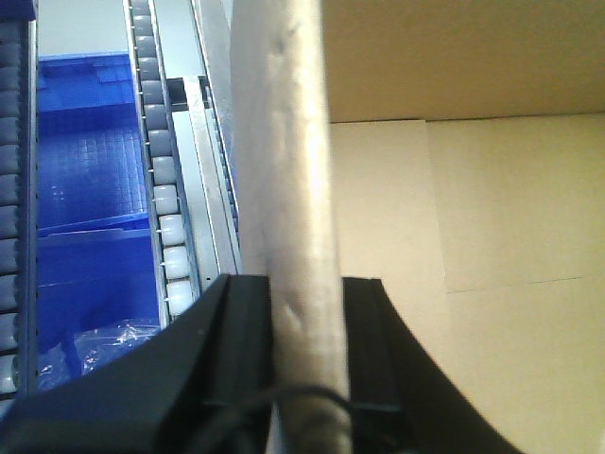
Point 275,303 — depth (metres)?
That's 0.097 metres.
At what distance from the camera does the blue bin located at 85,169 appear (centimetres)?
That's 94.6 centimetres.
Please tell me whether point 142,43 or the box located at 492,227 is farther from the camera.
It would be point 142,43.
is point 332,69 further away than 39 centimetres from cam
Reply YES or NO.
NO
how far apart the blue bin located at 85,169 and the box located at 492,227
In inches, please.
roughly 32.5 inches
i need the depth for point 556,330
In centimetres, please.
About 34.5 centimetres from the camera.
